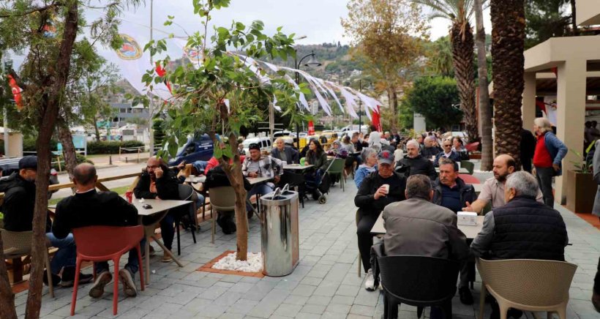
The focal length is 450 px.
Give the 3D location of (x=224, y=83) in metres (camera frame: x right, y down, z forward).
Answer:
(-0.72, -0.72, 4.28)

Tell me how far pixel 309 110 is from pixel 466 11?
52.8 feet

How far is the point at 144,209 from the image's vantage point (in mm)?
5176

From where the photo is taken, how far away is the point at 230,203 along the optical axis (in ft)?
22.5

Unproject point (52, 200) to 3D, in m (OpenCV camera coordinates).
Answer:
(-7.32, 1.22, 13.38)

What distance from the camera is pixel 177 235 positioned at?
6.11m

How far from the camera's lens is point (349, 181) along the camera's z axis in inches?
541

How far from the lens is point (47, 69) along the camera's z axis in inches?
102

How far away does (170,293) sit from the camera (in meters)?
4.69

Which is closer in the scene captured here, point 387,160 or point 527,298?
point 527,298

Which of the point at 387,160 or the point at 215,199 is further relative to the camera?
the point at 215,199

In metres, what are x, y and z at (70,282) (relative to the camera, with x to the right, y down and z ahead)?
(-2.50, 1.33, 4.93)

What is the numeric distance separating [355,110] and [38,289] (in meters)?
7.60

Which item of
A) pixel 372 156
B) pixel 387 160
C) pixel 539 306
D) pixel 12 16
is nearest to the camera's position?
pixel 12 16

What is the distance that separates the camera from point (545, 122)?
7.22 m

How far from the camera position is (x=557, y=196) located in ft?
30.4

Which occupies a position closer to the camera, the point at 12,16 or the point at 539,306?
the point at 12,16

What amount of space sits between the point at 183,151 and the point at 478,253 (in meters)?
13.9

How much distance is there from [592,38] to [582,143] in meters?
2.05

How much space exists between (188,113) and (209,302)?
1.87m

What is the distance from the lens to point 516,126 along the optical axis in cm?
978

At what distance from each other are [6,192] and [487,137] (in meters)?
12.7

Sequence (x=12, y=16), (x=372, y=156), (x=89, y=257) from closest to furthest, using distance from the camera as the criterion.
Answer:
(x=12, y=16), (x=89, y=257), (x=372, y=156)
